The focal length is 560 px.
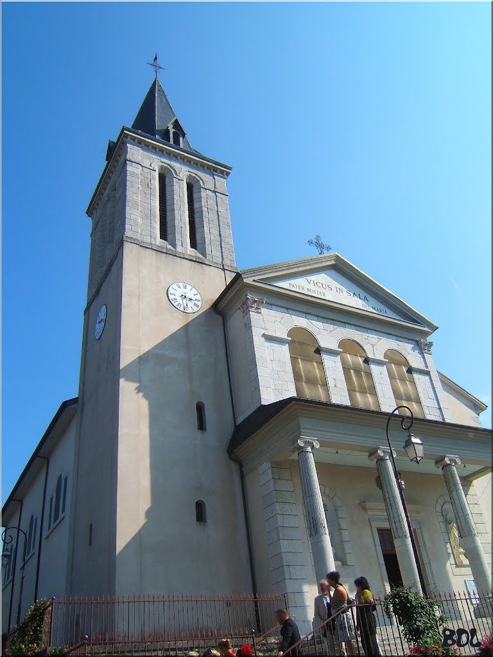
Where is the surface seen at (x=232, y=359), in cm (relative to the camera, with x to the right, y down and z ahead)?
(-52, 117, 2105)

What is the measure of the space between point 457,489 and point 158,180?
18.6 meters

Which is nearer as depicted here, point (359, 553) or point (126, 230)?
point (359, 553)

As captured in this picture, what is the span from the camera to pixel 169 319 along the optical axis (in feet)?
69.1

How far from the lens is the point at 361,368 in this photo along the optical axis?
2173 cm

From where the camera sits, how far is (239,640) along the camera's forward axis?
14016 mm

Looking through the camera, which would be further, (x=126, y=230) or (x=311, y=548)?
(x=126, y=230)

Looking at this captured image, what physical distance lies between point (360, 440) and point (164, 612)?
7.42m

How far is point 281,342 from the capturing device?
20.3 m

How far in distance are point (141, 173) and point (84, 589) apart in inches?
689

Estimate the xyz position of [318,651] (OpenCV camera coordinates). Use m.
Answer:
(1.46, 6.62, 11.43)

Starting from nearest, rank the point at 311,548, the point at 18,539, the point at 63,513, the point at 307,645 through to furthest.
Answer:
the point at 307,645 → the point at 311,548 → the point at 63,513 → the point at 18,539

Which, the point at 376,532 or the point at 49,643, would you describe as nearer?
the point at 49,643

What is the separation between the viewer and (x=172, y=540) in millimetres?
16547

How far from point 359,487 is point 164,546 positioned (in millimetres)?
6798

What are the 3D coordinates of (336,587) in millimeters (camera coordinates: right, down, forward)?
(1736, 5022, 10828)

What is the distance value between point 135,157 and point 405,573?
20.7 m

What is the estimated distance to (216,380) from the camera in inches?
811

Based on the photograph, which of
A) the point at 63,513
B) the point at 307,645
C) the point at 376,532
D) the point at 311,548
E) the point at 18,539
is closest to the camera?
the point at 307,645

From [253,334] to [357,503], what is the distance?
21.9 ft

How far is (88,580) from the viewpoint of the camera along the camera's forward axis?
1734 cm

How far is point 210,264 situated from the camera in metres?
23.9

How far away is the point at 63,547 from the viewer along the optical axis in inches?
830
